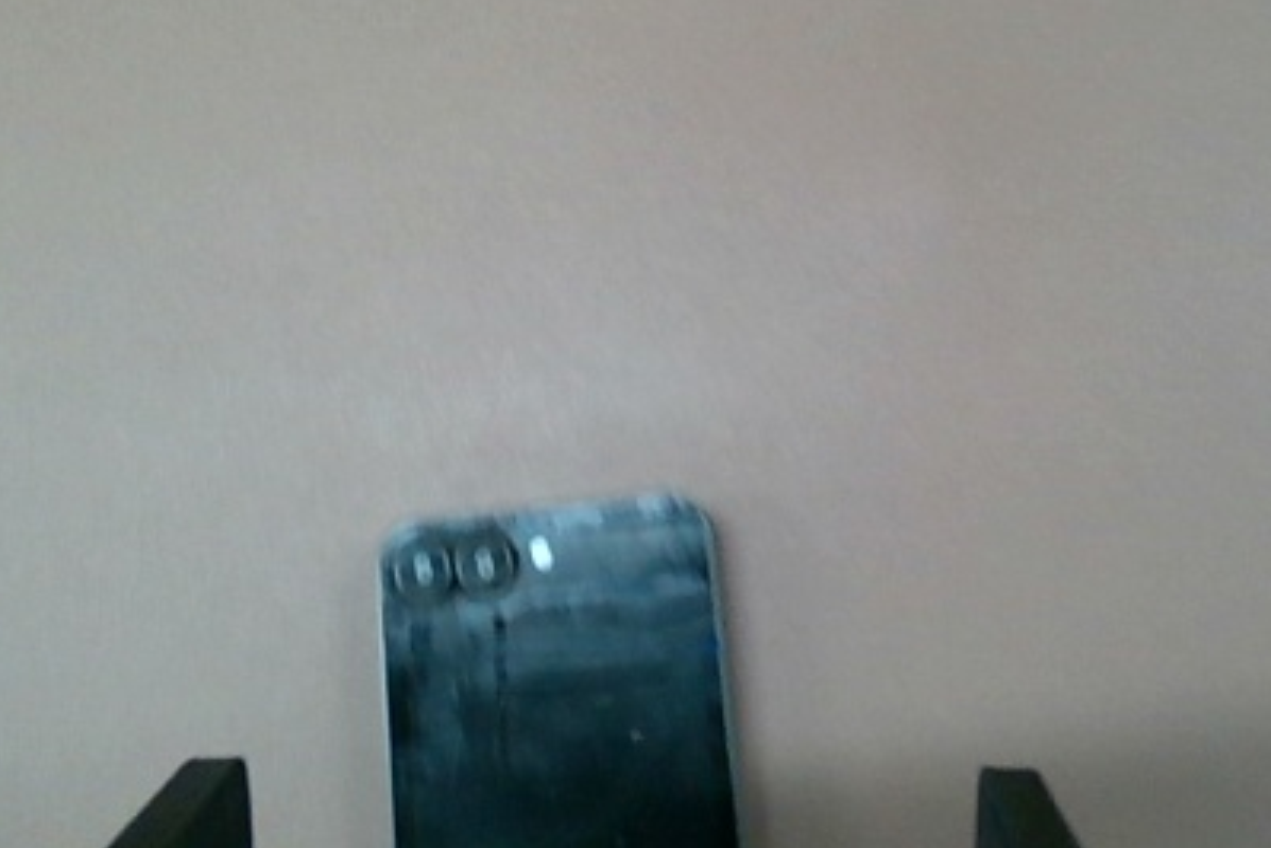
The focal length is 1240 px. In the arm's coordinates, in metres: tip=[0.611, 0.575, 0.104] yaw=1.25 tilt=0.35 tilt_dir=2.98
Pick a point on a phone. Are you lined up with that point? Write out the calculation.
Phone: at (559, 718)
Spot straight below the gripper: (680, 739)
Offset right in the picture: about -0.026 m
Offset up in the picture: about 0.004 m
Picture right, in the arm's axes = (cos(yaw), sin(yaw)) = (cos(1.25), sin(1.25)) = (0.315, 0.949)
Picture up, in the arm's axes = (-sin(yaw), cos(yaw)) = (-0.949, 0.315)
Move = offset right * picture right + offset up * picture up = -0.026 * (0.315, 0.949) + 0.004 * (-0.949, 0.315) = (-0.012, -0.023) m
Target = tip + move = (0.611, 0.575) + (-0.012, -0.023) = (0.599, 0.552) m
Length of the move = sqrt((-0.012)^2 + (-0.023)^2) = 0.026 m
Lined up (within 0.02 m)? 0.026 >= 0.02, so no
